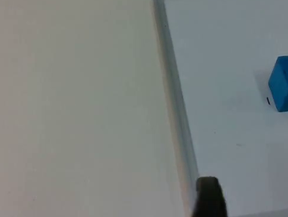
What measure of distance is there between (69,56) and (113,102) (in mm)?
104

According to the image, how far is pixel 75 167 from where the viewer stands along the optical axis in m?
0.415

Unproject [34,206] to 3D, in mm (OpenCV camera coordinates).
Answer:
(-113, 101, 390)

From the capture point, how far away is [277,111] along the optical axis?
0.446 meters

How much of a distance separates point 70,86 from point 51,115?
4.9 cm

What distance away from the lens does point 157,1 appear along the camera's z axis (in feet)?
1.905

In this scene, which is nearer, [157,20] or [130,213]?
[130,213]

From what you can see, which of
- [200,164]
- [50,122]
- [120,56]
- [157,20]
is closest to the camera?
[200,164]

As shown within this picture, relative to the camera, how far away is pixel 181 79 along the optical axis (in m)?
0.484

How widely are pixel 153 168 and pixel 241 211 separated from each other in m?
0.104

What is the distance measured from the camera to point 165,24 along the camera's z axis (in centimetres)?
54.9

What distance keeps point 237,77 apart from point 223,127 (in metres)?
0.084

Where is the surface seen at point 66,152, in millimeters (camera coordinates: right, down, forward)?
(-89, 51, 427)

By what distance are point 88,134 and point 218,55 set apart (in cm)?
21.2

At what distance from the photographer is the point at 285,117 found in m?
0.440

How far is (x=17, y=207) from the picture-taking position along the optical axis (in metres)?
0.389

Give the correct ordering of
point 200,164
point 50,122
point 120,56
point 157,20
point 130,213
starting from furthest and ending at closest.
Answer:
point 157,20
point 120,56
point 50,122
point 200,164
point 130,213

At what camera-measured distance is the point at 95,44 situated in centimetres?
53.1

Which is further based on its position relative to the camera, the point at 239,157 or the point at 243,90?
the point at 243,90

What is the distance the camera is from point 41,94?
18.82 inches

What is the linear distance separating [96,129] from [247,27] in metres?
0.274

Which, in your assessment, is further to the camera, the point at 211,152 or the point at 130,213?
the point at 211,152

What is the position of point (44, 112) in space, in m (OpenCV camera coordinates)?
(-0.123, 0.005, 0.461)
